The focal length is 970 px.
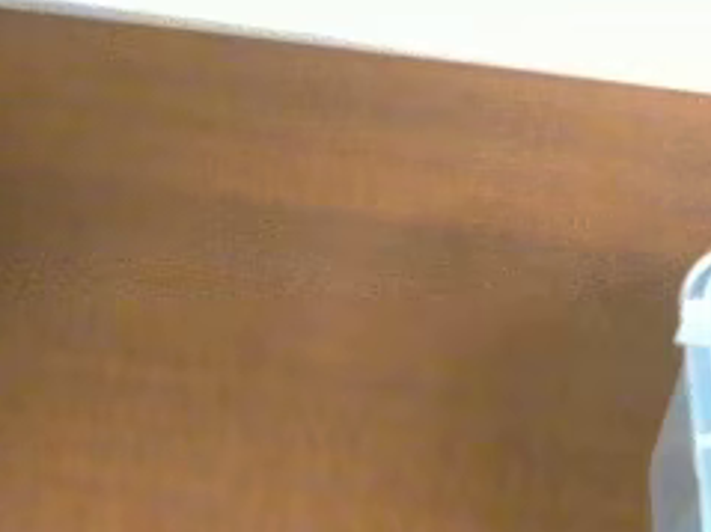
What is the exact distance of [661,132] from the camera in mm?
598

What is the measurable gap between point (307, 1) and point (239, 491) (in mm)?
336

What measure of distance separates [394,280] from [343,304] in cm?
3.2

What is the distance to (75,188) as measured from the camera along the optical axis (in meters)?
0.569

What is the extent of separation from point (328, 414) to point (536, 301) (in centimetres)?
13.0

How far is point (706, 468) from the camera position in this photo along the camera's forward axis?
32.4 cm

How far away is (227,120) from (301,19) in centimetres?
10.3

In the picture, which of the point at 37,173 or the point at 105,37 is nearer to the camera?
the point at 37,173

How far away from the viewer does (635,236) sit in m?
0.550

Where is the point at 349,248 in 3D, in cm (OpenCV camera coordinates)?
(-0.3, -1.0, 54.4)

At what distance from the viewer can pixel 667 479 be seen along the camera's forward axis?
0.417 meters

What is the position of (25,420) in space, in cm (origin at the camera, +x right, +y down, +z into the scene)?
(-16.2, 7.5, 48.1)

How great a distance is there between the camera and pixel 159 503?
0.457m

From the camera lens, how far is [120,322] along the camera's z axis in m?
0.515

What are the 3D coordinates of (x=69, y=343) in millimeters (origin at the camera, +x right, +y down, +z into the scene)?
(-148, 40, 507)

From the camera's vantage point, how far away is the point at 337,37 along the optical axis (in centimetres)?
65.8

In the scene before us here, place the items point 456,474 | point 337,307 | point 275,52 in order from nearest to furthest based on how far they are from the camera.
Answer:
point 456,474
point 337,307
point 275,52

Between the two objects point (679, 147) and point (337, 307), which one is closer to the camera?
point (337, 307)

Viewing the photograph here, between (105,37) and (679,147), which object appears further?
(105,37)

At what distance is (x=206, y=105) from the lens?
0.609 m

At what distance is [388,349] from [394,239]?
0.072 metres

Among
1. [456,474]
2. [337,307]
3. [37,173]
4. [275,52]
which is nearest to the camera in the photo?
[456,474]

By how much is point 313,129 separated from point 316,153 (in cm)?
2.0
